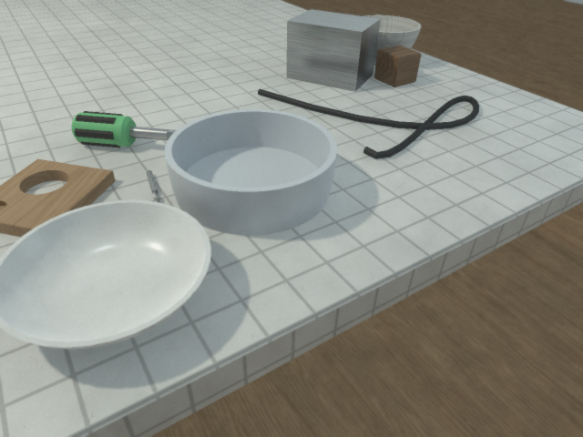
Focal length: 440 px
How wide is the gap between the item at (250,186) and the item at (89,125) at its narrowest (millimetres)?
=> 23 mm
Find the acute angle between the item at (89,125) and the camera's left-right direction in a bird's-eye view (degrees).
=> 7 degrees
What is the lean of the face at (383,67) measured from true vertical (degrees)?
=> 0 degrees
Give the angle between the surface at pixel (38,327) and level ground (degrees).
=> 41 degrees
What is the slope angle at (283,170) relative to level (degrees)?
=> 0 degrees
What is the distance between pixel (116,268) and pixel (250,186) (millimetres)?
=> 115 mm
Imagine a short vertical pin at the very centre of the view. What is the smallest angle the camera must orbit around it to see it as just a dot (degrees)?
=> 53 degrees
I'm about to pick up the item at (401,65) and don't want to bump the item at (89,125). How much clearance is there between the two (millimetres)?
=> 265 mm
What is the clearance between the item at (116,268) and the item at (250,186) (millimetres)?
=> 15 mm
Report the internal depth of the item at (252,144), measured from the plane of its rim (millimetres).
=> 32 mm
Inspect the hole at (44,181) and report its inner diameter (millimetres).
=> 33 mm
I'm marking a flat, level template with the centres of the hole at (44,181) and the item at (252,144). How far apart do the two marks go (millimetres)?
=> 153 mm
